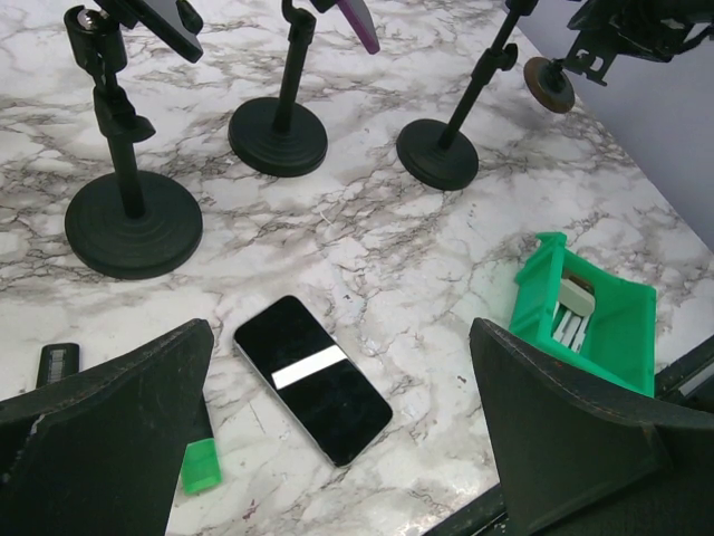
### Is the phone located at (x=291, y=351) less than 5.3 cm in width?
A: Yes
B: No
B

### In relation to the phone located at (x=291, y=351), is the stand located at (x=132, y=222) right or left in the image?
A: left
B: right
A

### Say whether the green highlighter located at (x=199, y=469) appears up or down from the phone located at (x=291, y=351) in the image.
A: up
B: down
B

### How must the green highlighter located at (x=199, y=469) translate in the camera frame (left/right, up/down, forward/back) to arrive where the stand located at (x=132, y=222) is?
A: left 8.5 cm, then down 18.4 cm, then forward 7.1 cm
B: left 8.5 cm, then up 18.4 cm, then forward 7.1 cm
C: right 8.5 cm, then up 18.4 cm, then forward 7.1 cm
D: right 8.5 cm, then down 18.4 cm, then forward 7.1 cm
B

